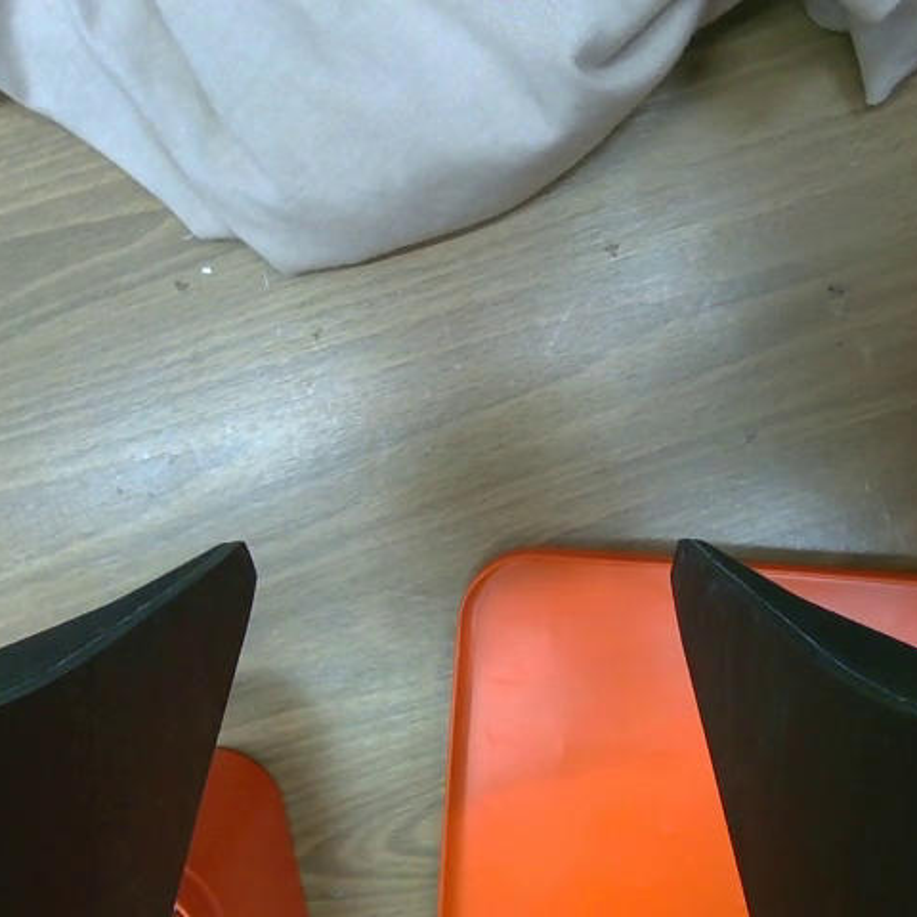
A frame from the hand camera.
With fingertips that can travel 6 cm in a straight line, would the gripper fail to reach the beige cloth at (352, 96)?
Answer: yes
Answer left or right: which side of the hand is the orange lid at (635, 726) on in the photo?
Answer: right
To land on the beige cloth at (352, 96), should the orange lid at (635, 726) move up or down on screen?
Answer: up
